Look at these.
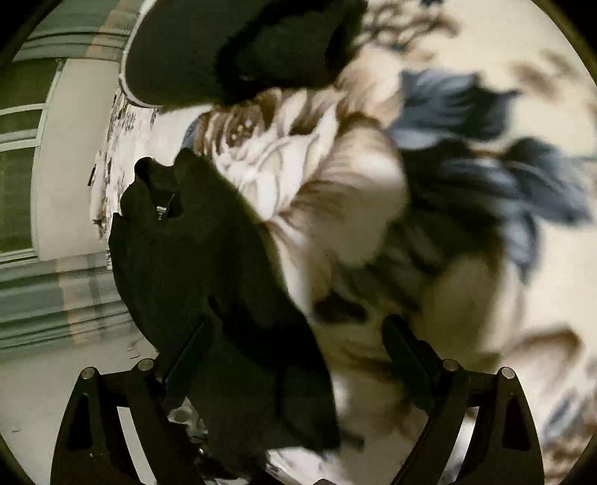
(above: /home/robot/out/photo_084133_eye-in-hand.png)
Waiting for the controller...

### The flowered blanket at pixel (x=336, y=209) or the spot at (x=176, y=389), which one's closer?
The spot at (x=176, y=389), I think.

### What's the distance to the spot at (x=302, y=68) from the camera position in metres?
The camera is 0.097 m from the spot at (x=302, y=68).

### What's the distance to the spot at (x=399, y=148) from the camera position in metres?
That's 0.090 m.

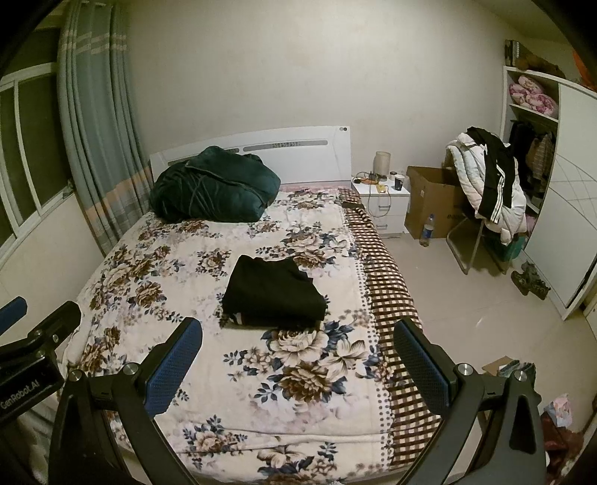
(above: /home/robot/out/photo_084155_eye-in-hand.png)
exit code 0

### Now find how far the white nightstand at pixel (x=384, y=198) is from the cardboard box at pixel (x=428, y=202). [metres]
approx 0.396 m

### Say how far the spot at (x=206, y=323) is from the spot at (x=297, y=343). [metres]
roughly 0.341 m

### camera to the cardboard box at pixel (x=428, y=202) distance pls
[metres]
Roughly 1.613 m from the viewpoint.

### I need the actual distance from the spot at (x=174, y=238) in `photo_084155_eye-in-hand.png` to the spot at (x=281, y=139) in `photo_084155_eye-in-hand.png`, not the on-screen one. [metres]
About 1.097 m, straight-line.

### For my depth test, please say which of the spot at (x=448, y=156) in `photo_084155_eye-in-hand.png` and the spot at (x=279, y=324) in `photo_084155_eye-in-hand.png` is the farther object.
The spot at (x=448, y=156) in `photo_084155_eye-in-hand.png` is more distant.

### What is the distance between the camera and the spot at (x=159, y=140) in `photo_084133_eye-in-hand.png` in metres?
That's 0.267 m.

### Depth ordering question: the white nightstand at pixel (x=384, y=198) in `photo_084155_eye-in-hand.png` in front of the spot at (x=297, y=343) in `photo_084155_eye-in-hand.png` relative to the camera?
no

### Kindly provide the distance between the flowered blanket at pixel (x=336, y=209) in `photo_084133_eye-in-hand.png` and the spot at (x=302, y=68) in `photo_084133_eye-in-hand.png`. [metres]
0.083 m or so.

